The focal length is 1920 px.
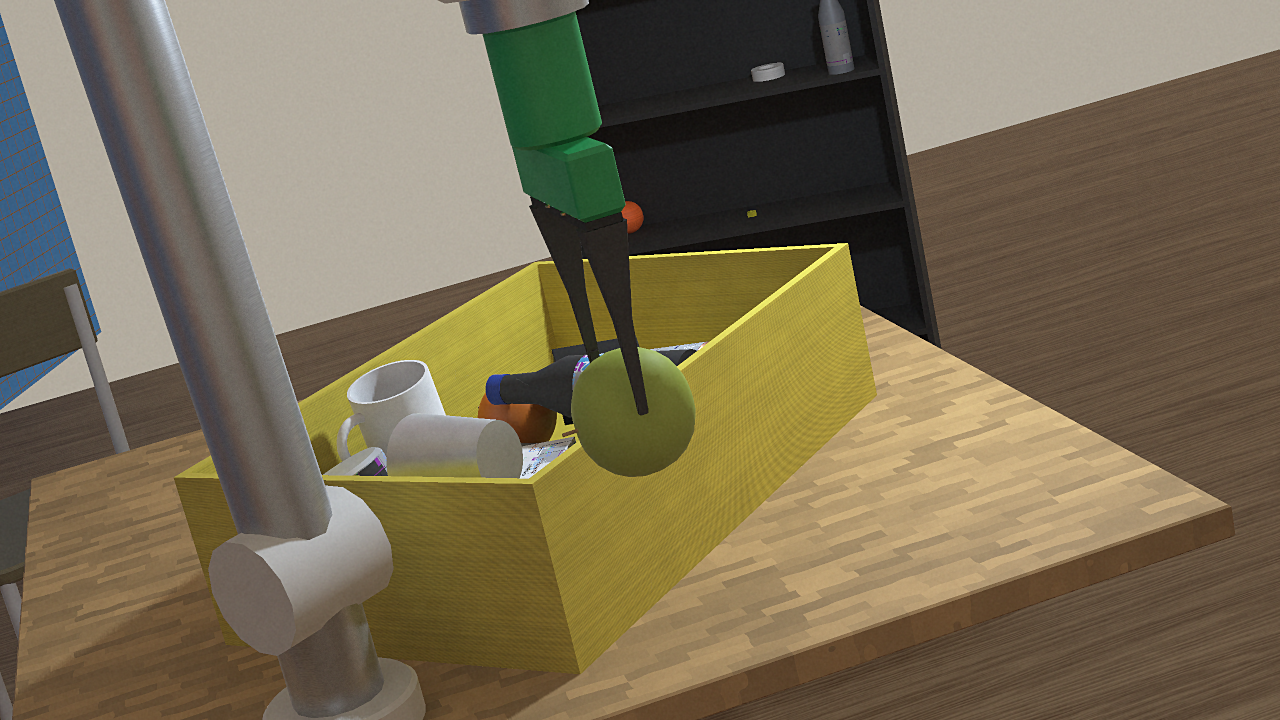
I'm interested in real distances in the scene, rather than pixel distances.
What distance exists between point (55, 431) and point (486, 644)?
4.589 m

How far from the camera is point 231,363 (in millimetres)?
1426

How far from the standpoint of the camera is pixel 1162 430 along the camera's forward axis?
4.009m

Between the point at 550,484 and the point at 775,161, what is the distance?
2082 mm

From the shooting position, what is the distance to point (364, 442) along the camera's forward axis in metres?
1.929

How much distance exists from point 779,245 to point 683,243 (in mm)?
232

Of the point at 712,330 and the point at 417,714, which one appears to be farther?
the point at 712,330

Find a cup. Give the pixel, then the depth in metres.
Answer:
(453,448), 1.647 metres

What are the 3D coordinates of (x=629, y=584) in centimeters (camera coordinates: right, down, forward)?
(-0.9, 19.0, 162.2)

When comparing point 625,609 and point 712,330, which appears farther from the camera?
point 712,330

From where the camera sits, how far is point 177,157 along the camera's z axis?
1389 mm

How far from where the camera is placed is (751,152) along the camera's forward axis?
3.534 meters

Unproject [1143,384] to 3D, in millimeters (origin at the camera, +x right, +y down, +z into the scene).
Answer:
(1125, 55, 4279)

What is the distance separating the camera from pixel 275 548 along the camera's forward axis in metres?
1.450

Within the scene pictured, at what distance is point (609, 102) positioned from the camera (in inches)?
139.47

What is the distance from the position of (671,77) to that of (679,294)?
1479 millimetres

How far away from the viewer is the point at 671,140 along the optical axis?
3549 mm

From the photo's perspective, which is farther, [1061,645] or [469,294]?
[469,294]
